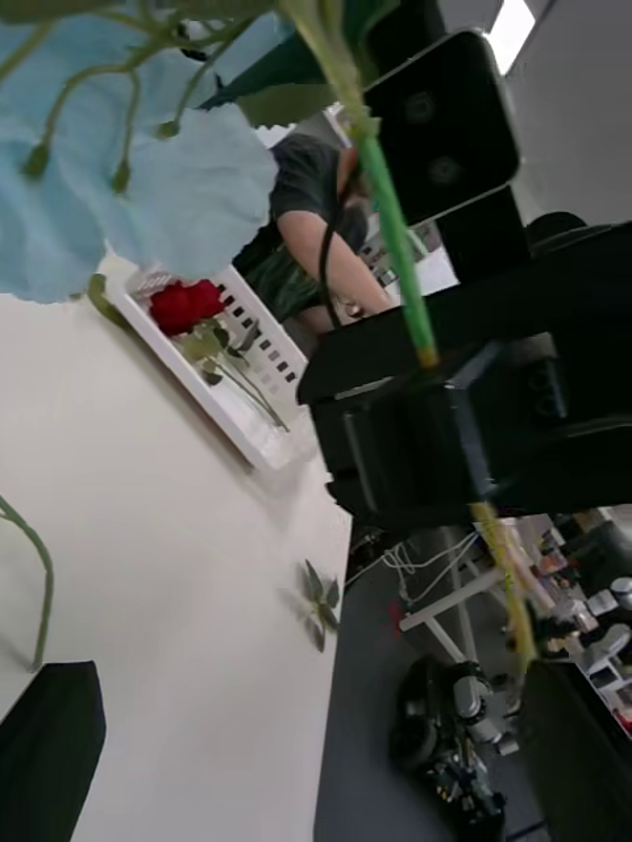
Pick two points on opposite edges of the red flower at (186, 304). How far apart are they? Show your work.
Real size ~ 6.8 cm
Endpoints: (173, 282), (198, 323)
Size in the image = sqrt((198 - 173)**2 + (323 - 282)**2) = 48 px
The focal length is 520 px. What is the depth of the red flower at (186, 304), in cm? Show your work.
Distance from the camera = focal length * real size / size in the image = 520 * 6.8 / 48 = 73.7 cm
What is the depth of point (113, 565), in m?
0.439
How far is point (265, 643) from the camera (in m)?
0.545
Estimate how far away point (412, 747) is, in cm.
190.8
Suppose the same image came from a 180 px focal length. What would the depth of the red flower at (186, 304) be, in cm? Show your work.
Distance from the camera = focal length * real size / size in the image = 180 * 6.8 / 48 = 25.5 cm
